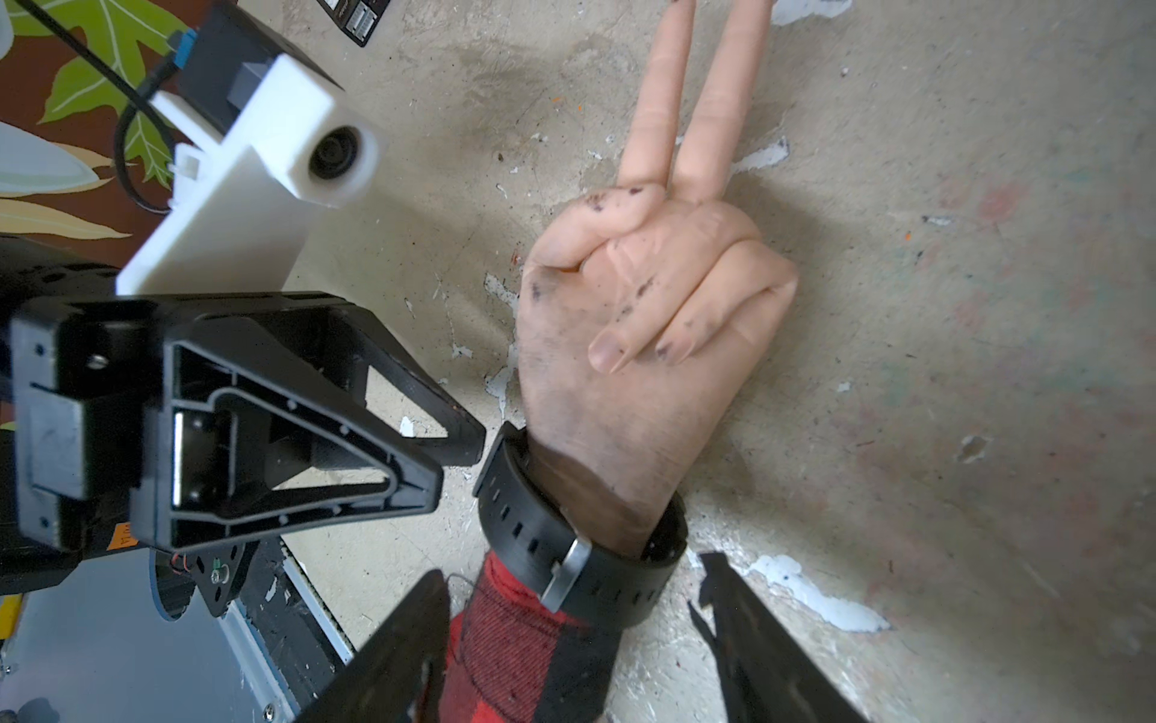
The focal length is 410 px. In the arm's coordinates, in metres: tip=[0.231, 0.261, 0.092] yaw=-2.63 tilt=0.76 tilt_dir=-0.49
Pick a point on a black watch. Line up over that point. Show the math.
Black watch: at (584, 581)
Spot straight below the gripper: (611, 567)
Error right in the picture ≈ -0.008 m
Error up in the picture ≈ -0.004 m
Picture right, in the arm's axes = (cos(yaw), sin(yaw)) = (cos(-2.63), sin(-2.63)) = (-0.872, -0.490)
Picture up, in the arm's axes = (-sin(yaw), cos(yaw)) = (0.490, -0.872)
Move = error right × picture right + error up × picture up = -0.008 × (-0.872, -0.490) + (-0.004) × (0.490, -0.872) = (0.005, 0.007) m
New position = tip + move = (0.231, 0.261) + (0.005, 0.007) = (0.236, 0.268) m
Length of the move = √(0.005² + 0.007²) = 0.009 m
Lined up already (within 0.02 m)? 0.009 < 0.02, so yes
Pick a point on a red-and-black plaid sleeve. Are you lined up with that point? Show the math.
Red-and-black plaid sleeve: at (531, 664)
Spot straight below the gripper: (611, 567)
Error right in the picture ≈ -0.027 m
Error up in the picture ≈ -0.030 m
Picture right, in the arm's axes = (cos(yaw), sin(yaw)) = (cos(-2.63), sin(-2.63)) = (-0.872, -0.490)
Picture up, in the arm's axes = (-sin(yaw), cos(yaw)) = (0.490, -0.872)
Move = error right × picture right + error up × picture up = -0.027 × (-0.872, -0.490) + (-0.030) × (0.490, -0.872) = (0.009, 0.039) m
New position = tip + move = (0.231, 0.261) + (0.009, 0.039) = (0.240, 0.300) m
Length of the move = √(0.009² + 0.039²) = 0.040 m
Lined up (within 0.02 m)? 0.040 ≥ 0.02, so no
